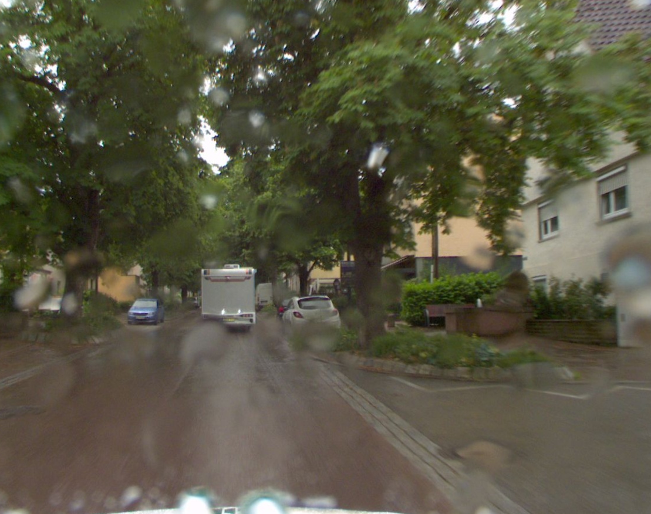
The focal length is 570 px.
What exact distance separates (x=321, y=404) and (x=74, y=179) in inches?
461

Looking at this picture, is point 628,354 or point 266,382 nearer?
point 266,382

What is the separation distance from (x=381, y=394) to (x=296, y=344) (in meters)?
8.55

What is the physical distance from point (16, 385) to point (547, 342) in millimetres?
13206

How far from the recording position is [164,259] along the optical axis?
3651 centimetres

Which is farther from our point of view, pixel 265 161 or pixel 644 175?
pixel 644 175

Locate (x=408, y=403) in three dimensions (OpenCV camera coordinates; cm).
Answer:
(104, 198, 790)

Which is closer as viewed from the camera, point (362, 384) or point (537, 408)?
point (537, 408)

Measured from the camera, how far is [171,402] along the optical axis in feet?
25.3

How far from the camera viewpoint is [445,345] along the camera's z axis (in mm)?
12442

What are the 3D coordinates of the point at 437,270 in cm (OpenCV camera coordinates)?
(502, 70, 2859)

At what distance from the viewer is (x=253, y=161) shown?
12.7 meters

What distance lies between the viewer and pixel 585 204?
770 inches

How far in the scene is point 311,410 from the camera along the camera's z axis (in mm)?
7332

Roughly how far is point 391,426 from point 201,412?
2356mm

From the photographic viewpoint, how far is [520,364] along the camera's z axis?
10.6m

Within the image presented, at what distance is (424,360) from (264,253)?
22337mm

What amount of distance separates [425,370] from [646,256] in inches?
289

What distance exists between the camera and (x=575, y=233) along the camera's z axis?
66.4ft

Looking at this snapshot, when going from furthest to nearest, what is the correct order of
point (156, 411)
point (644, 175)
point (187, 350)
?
1. point (644, 175)
2. point (187, 350)
3. point (156, 411)

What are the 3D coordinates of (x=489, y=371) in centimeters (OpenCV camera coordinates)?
(274, 201, 1054)

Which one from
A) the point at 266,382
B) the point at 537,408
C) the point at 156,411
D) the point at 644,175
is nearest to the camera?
the point at 156,411

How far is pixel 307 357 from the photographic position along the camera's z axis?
1379 cm
